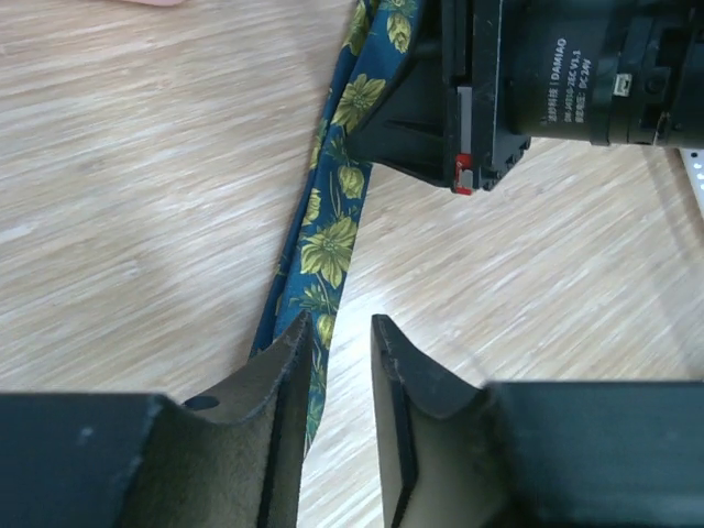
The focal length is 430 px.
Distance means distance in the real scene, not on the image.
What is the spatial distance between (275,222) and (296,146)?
0.157ft

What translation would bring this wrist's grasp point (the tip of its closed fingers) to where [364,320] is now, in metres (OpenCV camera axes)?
(0.011, 0.015, 0.119)

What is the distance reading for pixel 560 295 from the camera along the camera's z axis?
34.2 centimetres

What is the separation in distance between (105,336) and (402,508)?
186mm

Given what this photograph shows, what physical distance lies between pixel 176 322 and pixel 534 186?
0.28 metres

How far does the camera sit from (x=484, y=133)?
0.580ft

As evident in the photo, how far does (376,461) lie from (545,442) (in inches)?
10.12

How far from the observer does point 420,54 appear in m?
0.19

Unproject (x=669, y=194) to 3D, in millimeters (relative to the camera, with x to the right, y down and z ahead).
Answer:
(308, -70, 415)

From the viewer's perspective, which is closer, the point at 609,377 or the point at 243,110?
the point at 243,110

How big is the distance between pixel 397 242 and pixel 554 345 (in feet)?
0.53

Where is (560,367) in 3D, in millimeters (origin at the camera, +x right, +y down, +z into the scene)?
(163, 80, 337)

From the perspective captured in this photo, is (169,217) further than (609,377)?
No

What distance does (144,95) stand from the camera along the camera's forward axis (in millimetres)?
223

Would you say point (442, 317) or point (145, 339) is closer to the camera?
point (145, 339)

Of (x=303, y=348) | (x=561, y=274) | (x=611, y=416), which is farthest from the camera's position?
(x=561, y=274)

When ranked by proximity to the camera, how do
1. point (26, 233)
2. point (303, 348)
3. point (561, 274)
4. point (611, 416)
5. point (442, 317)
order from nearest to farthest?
point (611, 416)
point (303, 348)
point (26, 233)
point (442, 317)
point (561, 274)

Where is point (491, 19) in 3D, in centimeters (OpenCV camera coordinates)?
(4.9, -8.9, 15.3)

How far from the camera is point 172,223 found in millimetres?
225

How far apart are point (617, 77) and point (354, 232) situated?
152 mm

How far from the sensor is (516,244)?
326mm

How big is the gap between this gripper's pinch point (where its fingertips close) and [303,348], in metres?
0.04

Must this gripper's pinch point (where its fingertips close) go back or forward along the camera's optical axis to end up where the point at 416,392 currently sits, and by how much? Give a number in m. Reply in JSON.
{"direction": "back", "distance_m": 0.070}

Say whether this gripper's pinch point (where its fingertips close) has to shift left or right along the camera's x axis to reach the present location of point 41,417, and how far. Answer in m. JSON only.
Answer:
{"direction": "left", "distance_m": 0.021}

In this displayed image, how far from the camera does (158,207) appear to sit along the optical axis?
22.2 cm

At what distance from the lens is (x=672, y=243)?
1.351 feet

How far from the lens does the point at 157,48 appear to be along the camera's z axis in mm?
227
